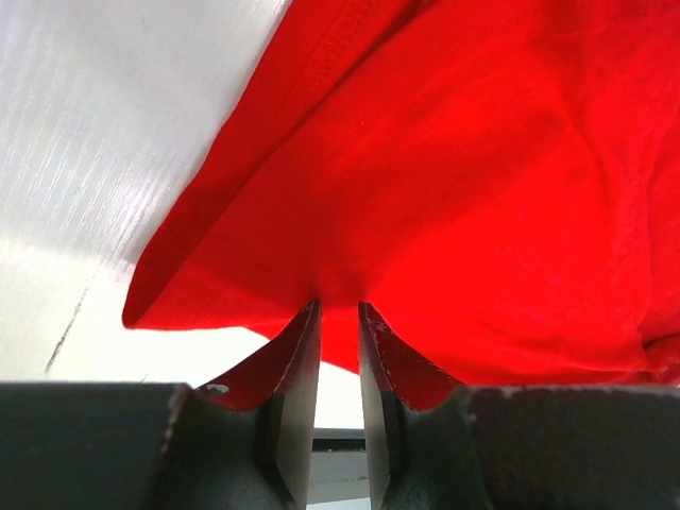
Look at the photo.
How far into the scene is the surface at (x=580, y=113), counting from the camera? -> Depth: 14.4 centimetres.
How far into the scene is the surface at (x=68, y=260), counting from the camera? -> Depth: 13.9 centimetres.
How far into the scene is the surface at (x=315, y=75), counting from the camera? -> Depth: 11.8 centimetres.
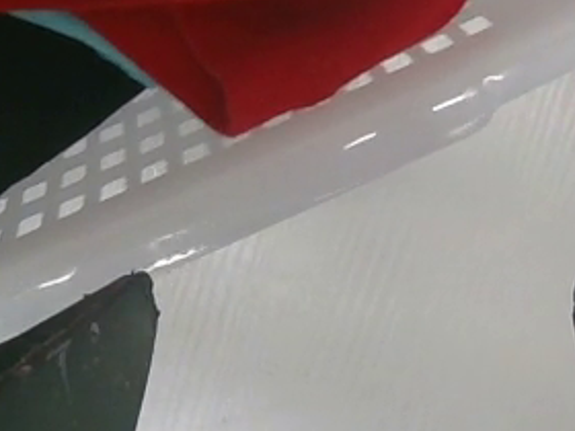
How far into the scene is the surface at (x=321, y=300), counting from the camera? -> Depth: 30.4 centimetres.
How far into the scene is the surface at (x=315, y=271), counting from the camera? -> Depth: 29.9 centimetres.
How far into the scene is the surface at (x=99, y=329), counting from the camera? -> Depth: 12.2 centimetres.
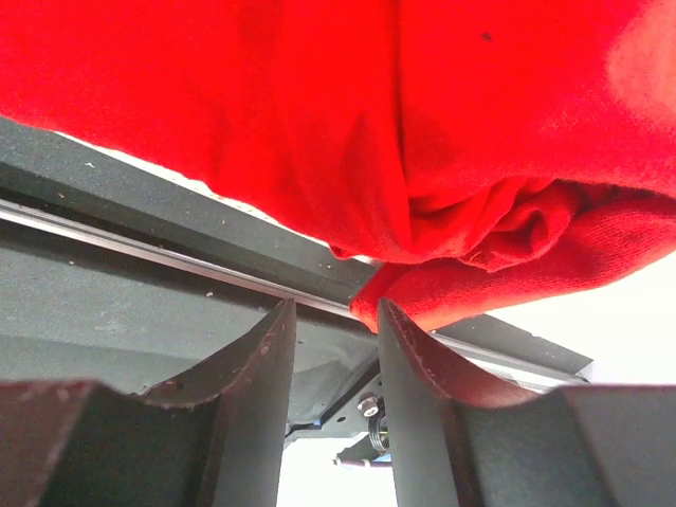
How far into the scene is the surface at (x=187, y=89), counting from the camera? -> Depth: 10.9 centimetres.
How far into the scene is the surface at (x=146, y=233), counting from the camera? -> Depth: 15.3 centimetres.
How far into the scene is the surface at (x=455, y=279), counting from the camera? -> Depth: 16.4 centimetres.
